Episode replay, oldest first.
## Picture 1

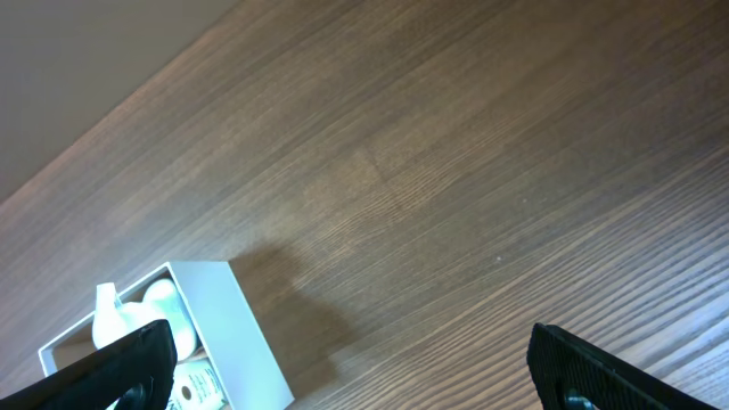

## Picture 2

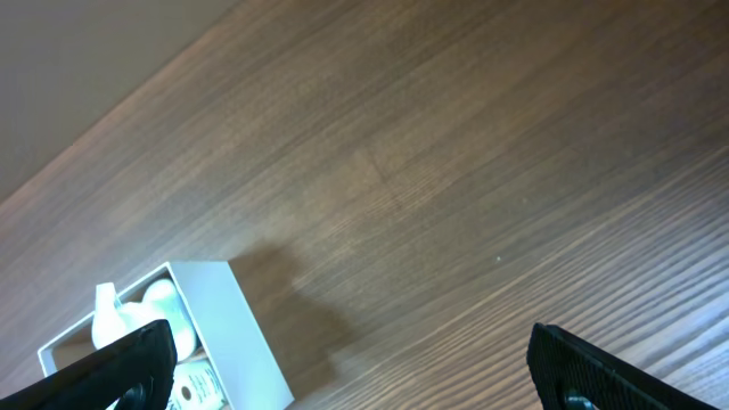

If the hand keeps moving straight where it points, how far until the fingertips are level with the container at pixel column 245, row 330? 24.5 cm
